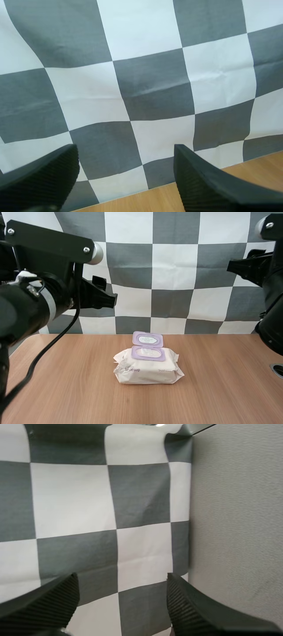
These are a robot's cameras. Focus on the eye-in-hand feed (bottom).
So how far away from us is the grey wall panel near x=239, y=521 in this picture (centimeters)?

38 cm from the camera.

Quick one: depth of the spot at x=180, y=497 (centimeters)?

46 cm from the camera.

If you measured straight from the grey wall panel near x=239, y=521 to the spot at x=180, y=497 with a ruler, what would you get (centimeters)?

Roughly 16 cm in a straight line.

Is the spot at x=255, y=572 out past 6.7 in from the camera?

yes

